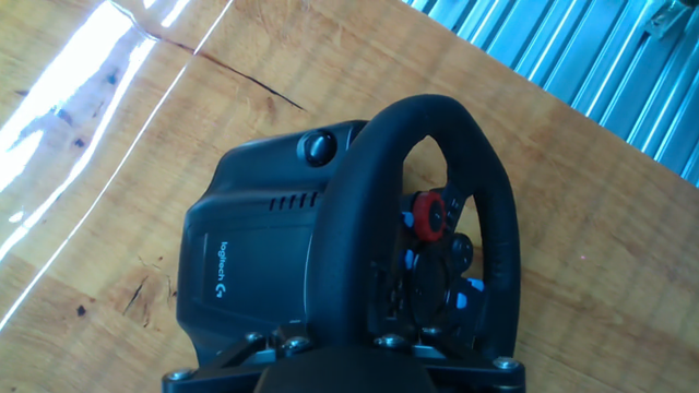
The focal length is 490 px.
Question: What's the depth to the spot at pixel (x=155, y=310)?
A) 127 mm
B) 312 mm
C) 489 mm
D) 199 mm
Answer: C

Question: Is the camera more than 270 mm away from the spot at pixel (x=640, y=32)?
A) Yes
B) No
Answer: A

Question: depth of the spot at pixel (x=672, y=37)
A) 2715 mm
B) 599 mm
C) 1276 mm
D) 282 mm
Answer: B

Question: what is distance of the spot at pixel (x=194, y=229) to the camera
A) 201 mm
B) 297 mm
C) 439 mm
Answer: C

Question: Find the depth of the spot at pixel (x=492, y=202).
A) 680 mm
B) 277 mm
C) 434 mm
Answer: C

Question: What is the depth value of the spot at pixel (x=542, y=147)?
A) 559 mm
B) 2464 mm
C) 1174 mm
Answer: A

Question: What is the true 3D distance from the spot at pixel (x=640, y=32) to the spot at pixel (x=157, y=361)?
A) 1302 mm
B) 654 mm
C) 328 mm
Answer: B

